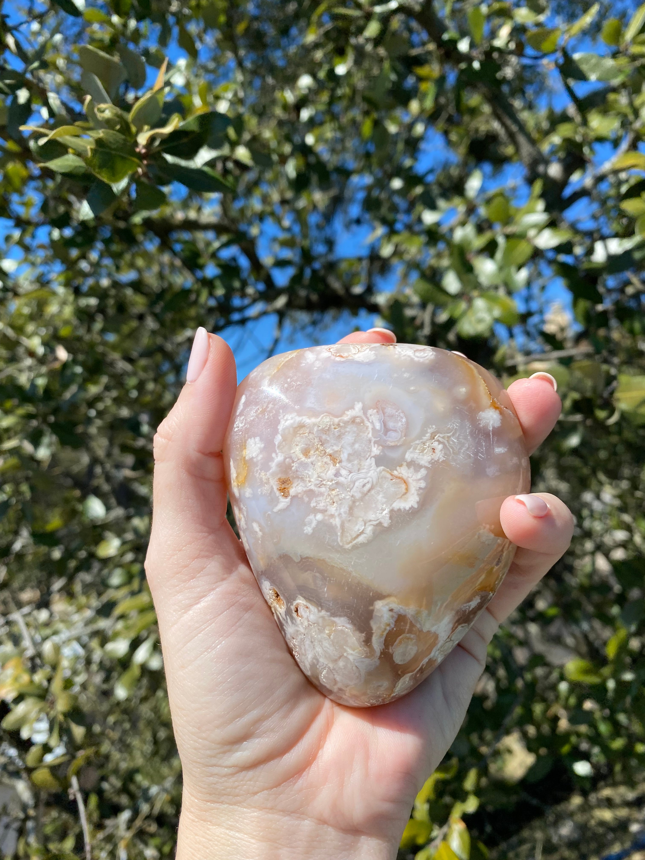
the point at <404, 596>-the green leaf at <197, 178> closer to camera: point at <404, 596>
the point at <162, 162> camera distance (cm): 46
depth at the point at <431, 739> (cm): 43
